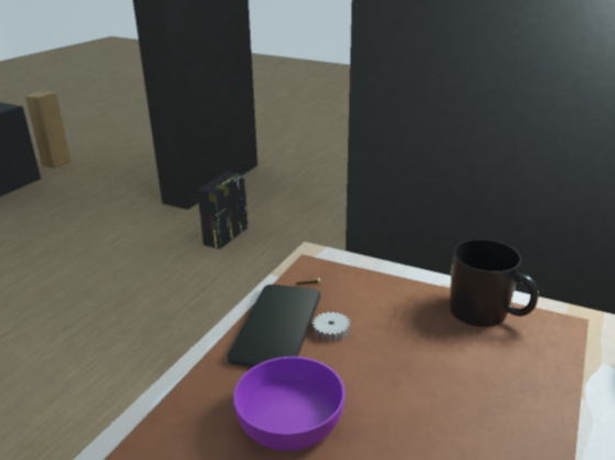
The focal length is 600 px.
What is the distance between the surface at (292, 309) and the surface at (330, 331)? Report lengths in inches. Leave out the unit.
2.6
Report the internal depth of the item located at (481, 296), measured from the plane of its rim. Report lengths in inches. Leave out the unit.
3.0
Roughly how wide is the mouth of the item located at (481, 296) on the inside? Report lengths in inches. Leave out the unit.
3.0
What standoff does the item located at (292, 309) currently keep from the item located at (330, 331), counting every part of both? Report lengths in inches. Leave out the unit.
0.2
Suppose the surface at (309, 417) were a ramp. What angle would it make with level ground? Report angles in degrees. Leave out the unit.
0
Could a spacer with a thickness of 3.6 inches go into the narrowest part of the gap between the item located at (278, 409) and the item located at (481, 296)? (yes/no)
Yes.
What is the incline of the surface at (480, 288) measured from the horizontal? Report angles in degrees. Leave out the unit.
89
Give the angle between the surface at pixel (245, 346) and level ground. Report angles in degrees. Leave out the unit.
0
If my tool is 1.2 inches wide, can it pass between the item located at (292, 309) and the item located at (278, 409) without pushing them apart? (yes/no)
No.
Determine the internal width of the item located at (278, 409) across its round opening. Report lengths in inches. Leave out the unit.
4.0
